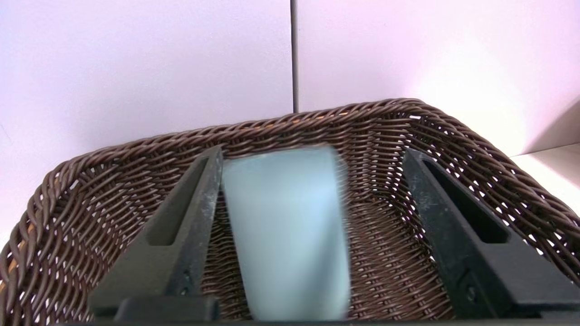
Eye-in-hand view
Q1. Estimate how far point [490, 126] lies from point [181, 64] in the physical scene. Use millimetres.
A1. About 322 mm.

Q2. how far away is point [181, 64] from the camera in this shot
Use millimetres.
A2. The camera is 193 mm from point [181, 64].

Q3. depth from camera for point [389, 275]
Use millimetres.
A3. I'd estimate 234 mm.

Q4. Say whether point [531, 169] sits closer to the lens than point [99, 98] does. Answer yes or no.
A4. No.

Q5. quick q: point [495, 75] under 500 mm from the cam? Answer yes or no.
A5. Yes.

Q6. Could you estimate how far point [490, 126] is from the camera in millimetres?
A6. It's roughly 321 mm from the lens.

